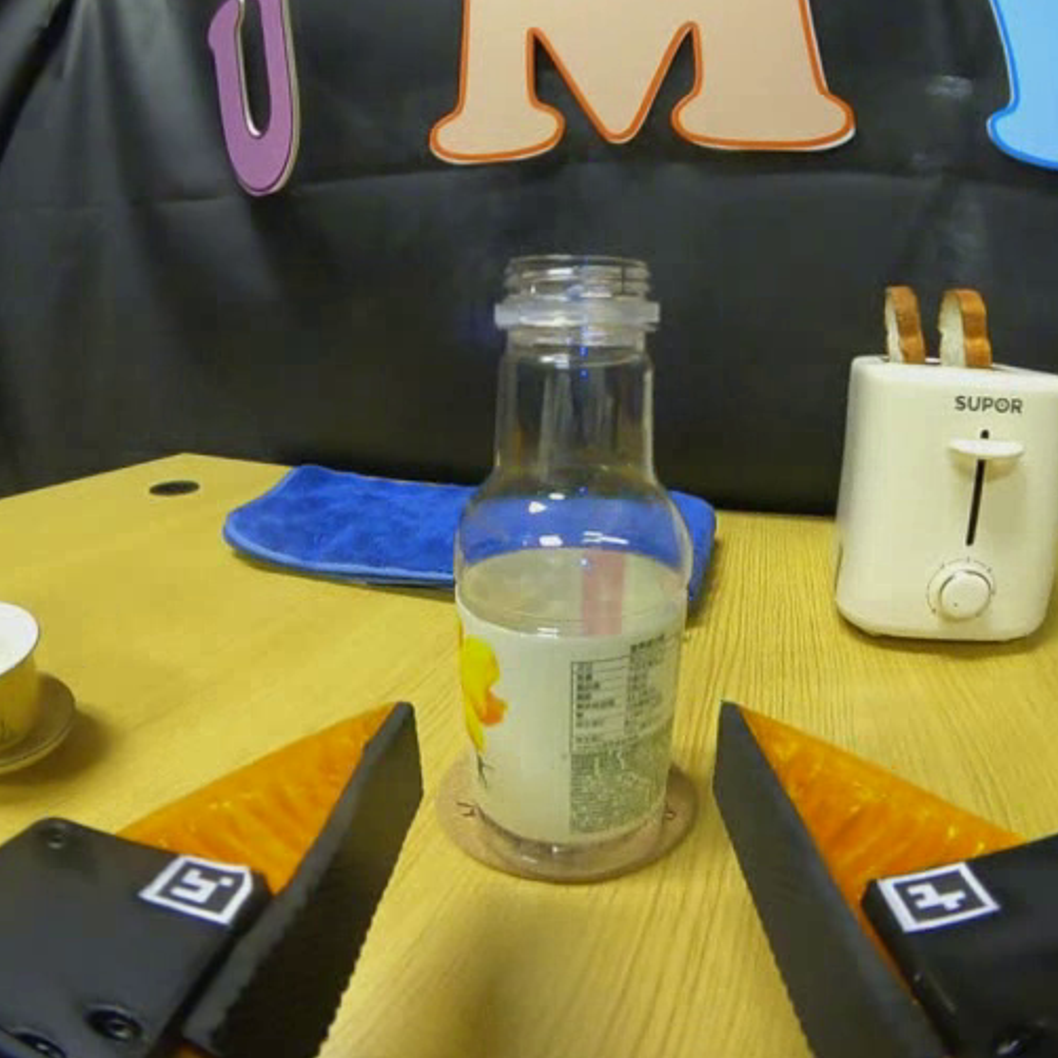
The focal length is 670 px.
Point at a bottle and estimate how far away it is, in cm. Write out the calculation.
Pixel: (574, 538)
Opposite edges: (456, 569), (688, 569)
Size in pixels = 688 - 456 = 232 px
Actual size: about 5.0 cm
Distance from the camera = focal length * actual size / size in pixels = 670 * 5.0 / 232 = 14.4 cm
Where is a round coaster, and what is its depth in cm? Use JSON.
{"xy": [462, 818], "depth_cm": 17.8}
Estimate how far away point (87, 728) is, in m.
0.202
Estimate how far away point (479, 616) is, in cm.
13.8
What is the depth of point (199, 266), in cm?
69.1
